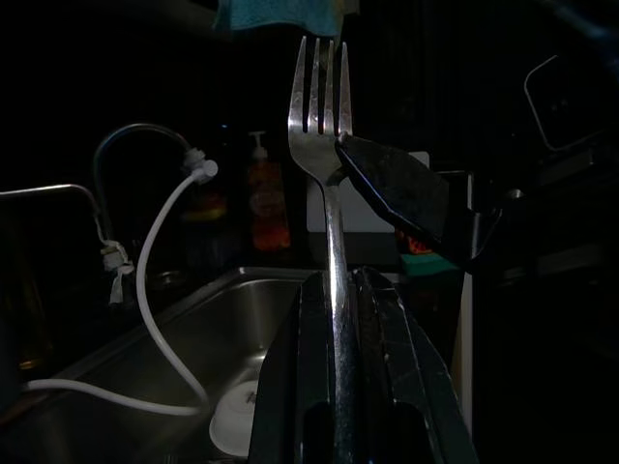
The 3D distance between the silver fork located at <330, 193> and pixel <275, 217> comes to 28 inches.
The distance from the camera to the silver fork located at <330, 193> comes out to 5 inches.
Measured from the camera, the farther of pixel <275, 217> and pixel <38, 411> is pixel <275, 217>.
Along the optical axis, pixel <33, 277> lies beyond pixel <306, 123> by 14 inches.
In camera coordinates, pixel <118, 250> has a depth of 23 inches.
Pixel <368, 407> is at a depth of 3 inches.
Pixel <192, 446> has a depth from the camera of 22 inches.
